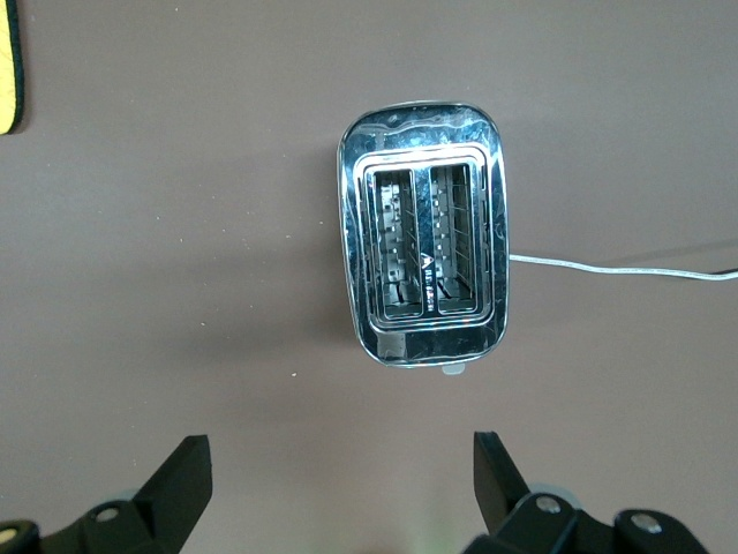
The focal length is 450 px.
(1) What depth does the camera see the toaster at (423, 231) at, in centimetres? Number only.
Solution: 41.5
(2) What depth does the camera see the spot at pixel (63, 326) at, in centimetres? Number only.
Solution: 61.3
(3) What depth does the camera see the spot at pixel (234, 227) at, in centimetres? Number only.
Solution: 58.9
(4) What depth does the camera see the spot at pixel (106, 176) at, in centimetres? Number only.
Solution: 57.7
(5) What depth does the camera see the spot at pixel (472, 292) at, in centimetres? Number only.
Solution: 45.0
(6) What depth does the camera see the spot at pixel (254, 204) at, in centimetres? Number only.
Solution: 58.4
